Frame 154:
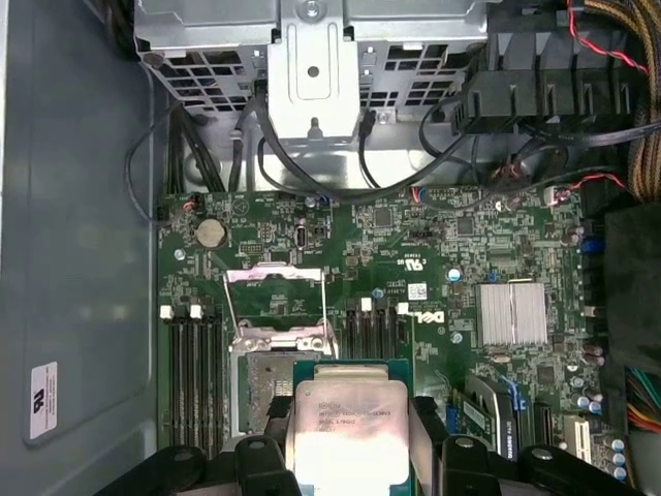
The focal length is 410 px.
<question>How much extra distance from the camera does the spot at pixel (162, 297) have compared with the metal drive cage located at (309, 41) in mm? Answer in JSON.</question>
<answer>{"estimate_mm": 74}</answer>
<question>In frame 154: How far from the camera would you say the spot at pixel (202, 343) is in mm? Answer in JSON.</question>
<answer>{"estimate_mm": 285}</answer>
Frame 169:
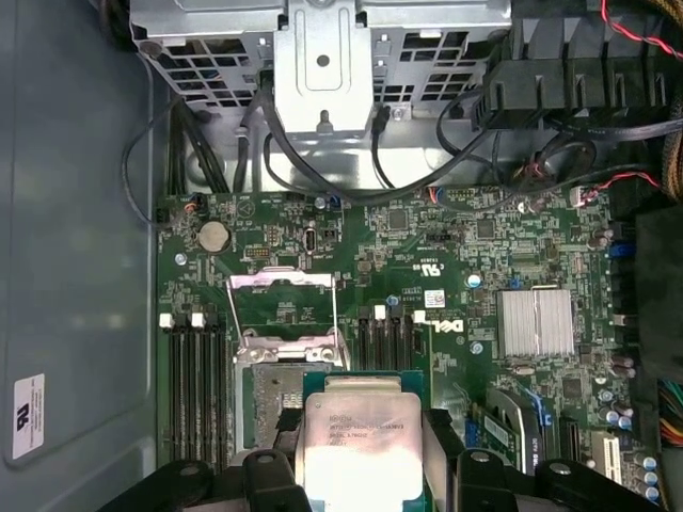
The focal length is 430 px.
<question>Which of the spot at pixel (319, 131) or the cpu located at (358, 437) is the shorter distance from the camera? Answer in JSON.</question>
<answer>{"estimate": "cpu located at (358, 437)"}</answer>
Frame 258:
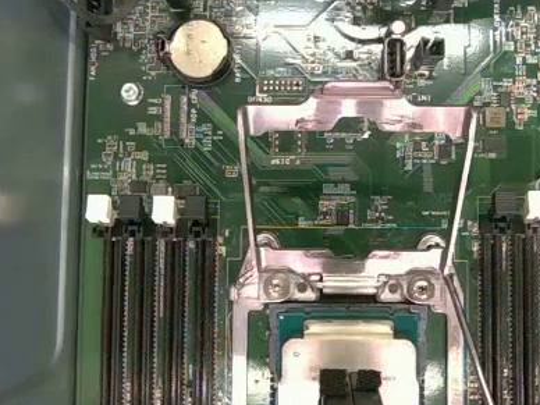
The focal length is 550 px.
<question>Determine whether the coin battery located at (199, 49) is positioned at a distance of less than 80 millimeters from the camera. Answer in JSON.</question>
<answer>{"estimate": false}</answer>
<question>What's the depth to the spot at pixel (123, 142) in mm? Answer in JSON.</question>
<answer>{"estimate_mm": 192}</answer>
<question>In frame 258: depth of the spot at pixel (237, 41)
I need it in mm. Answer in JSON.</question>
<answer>{"estimate_mm": 189}</answer>
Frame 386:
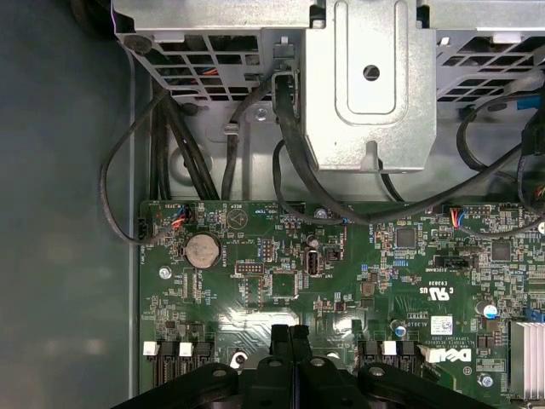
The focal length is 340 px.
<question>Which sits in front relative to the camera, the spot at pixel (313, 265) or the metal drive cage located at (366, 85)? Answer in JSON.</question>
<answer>{"estimate": "metal drive cage located at (366, 85)"}</answer>
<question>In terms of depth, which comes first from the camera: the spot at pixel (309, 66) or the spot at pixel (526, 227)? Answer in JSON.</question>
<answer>{"estimate": "spot at pixel (309, 66)"}</answer>
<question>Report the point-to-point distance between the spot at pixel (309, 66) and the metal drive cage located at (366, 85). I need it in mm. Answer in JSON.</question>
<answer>{"estimate_mm": 22}</answer>
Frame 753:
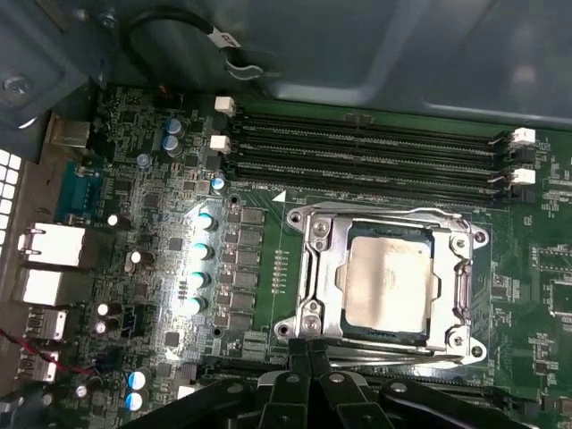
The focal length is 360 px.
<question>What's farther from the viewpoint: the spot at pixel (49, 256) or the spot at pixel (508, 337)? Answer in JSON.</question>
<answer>{"estimate": "spot at pixel (508, 337)"}</answer>
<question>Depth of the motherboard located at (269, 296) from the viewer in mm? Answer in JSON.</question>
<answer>{"estimate_mm": 174}</answer>
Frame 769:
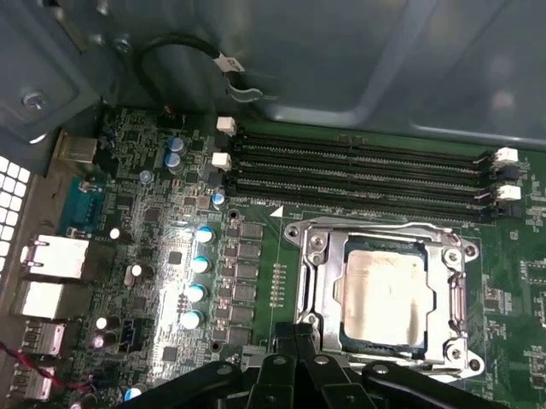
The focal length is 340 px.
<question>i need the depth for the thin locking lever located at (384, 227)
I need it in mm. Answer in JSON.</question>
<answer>{"estimate_mm": 178}</answer>
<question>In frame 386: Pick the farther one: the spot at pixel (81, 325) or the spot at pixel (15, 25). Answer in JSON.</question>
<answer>{"estimate": "spot at pixel (81, 325)"}</answer>
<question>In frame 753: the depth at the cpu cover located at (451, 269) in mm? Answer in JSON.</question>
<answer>{"estimate_mm": 171}</answer>
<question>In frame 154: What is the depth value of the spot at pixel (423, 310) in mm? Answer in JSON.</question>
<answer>{"estimate_mm": 288}</answer>
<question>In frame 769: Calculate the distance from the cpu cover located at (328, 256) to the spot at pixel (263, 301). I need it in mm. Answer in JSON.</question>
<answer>{"estimate_mm": 39}</answer>
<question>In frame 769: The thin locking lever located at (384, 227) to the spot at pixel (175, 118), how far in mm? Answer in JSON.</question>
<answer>{"estimate_mm": 130}</answer>
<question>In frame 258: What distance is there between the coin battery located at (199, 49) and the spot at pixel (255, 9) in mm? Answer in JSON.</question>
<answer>{"estimate_mm": 25}</answer>
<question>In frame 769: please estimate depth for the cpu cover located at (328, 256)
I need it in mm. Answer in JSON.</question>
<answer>{"estimate_mm": 169}</answer>
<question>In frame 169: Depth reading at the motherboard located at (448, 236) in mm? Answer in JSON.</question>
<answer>{"estimate_mm": 276}</answer>
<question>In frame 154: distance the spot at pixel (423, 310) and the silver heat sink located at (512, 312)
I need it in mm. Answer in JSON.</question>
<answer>{"estimate_mm": 59}</answer>
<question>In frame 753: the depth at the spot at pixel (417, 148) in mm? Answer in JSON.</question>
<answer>{"estimate_mm": 185}</answer>
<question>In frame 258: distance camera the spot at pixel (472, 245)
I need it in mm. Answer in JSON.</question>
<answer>{"estimate_mm": 178}</answer>
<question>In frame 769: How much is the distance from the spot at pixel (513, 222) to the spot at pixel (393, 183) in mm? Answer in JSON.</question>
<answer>{"estimate_mm": 68}</answer>
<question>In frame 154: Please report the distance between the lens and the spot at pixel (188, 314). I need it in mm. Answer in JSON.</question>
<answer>{"estimate_mm": 278}</answer>
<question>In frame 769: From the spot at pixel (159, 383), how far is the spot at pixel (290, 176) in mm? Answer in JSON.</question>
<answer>{"estimate_mm": 121}</answer>
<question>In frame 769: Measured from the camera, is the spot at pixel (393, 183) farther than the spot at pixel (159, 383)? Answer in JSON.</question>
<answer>{"estimate": true}</answer>
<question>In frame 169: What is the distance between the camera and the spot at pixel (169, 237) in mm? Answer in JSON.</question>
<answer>{"estimate_mm": 285}</answer>
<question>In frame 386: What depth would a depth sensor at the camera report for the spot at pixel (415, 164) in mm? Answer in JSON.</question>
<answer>{"estimate_mm": 123}</answer>
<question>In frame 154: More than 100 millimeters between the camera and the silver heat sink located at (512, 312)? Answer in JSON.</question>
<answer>{"estimate": true}</answer>
